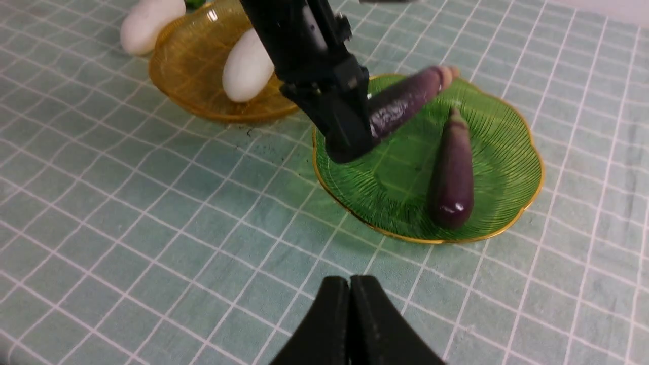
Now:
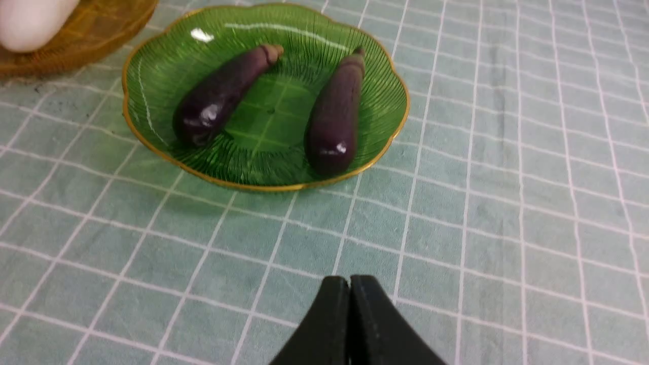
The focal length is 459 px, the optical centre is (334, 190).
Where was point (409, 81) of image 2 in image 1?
[546, 152]
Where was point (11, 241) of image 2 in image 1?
[229, 251]
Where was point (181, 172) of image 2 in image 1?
[346, 213]
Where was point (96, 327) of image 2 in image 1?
[281, 326]
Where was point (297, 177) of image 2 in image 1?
[435, 232]
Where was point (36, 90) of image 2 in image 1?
[248, 134]
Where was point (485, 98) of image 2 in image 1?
[617, 176]
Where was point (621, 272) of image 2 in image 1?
out of view
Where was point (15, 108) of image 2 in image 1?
[234, 148]
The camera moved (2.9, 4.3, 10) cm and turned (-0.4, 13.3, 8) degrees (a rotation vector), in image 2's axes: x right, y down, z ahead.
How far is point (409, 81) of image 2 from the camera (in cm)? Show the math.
Same point in image 1: (546, 152)
Lens distortion: small
With the camera's turn undone = (546, 152) rotated by (0.4, -13.3, -8) degrees = (421, 132)
Shift in y = 132 − 81 = 51 px
Pixels from centre = 132 − 190 = -58 px
Depth = (focal length × move down − pixels from centre × move ahead) / shift = (459 × 4.3 − (-58) × 10) / 51 = (1973.7 − (-580)) / 51 = 2553.7 / 51 = 50.1 cm
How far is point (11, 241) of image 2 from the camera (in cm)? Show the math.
Same point in image 1: (229, 251)
Lens distortion: small
With the camera's turn undone = (229, 251) rotated by (0.4, -13.3, -8) degrees = (119, 276)
Shift in x = 119 − 11 = 108 px
Pixels from centre = 119 − 334 = -215 px
Depth = (focal length × move right − pixels from centre × move ahead) / shift = (459 × 2.9 − (-215) × 10) / 108 = (1331.1 − (-2150)) / 108 = 3481.1 / 108 = 32.2 cm
